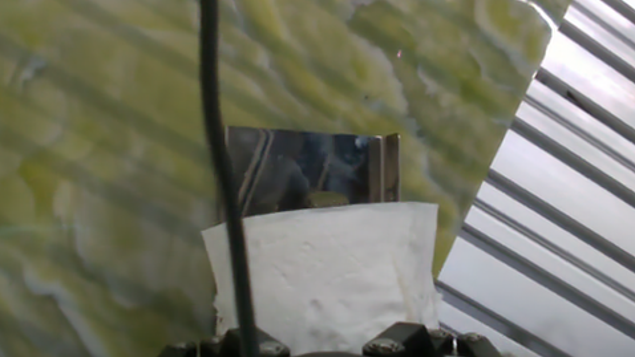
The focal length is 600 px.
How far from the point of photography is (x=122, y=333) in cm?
31.8

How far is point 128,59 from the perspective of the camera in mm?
330

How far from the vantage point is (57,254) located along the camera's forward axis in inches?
12.33

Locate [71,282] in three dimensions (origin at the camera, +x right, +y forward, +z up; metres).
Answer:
(-0.126, 0.314, -0.053)

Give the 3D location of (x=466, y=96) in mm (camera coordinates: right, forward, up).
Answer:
(96, 380, 53)

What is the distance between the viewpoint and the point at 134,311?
32.0 centimetres

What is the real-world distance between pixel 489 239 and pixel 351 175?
0.332ft

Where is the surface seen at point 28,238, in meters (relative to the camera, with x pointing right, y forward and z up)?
(-0.146, 0.310, -0.030)

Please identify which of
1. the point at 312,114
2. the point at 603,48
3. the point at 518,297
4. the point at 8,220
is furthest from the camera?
the point at 603,48

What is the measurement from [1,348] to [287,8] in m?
0.236

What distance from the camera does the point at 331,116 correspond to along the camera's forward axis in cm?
35.6

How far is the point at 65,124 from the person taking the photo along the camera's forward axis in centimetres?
31.9

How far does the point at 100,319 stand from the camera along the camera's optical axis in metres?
0.316

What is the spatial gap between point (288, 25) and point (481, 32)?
0.420ft

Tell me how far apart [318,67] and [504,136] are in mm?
130

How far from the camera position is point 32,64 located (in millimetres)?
318

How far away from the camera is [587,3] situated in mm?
412

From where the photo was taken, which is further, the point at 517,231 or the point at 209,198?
the point at 517,231

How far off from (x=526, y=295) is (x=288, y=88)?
0.200m

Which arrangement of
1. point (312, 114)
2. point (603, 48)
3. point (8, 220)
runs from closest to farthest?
1. point (8, 220)
2. point (312, 114)
3. point (603, 48)

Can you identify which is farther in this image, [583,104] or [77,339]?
[583,104]

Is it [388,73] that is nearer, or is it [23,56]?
[23,56]
